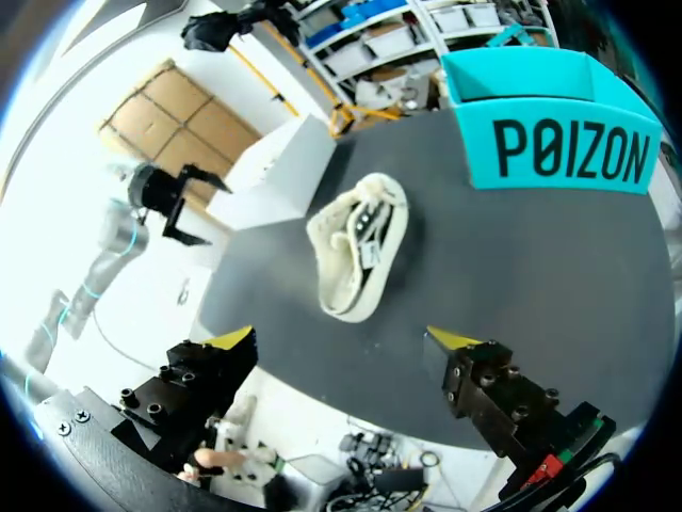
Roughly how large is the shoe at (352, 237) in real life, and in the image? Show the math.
True size ≈ 22.8 cm
Edge pixels: (325, 312), (376, 172)
Size in the image = sqrt((376 - 325)^2 + (312 - 172)^2) = 149 px
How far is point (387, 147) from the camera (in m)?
0.50
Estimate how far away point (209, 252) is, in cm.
142.7
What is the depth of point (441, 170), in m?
0.37
